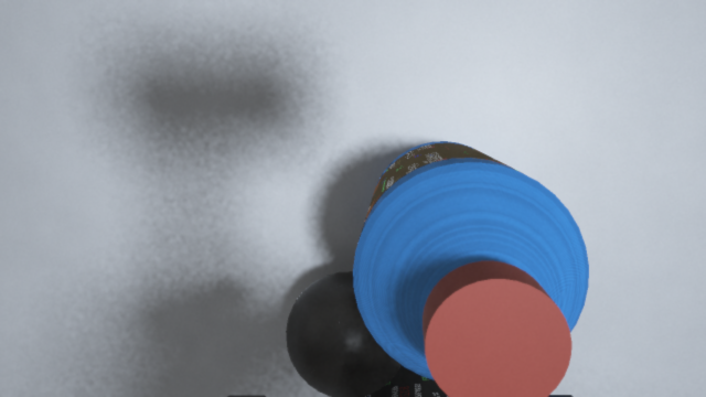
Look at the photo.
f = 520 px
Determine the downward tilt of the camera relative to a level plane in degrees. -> 79
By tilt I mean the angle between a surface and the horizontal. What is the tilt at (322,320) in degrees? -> 37
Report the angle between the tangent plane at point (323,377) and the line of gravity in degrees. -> 65
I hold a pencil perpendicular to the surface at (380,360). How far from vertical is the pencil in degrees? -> 36
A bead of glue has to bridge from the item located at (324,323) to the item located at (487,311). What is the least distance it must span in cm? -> 0.6
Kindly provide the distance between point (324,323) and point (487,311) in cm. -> 11.9
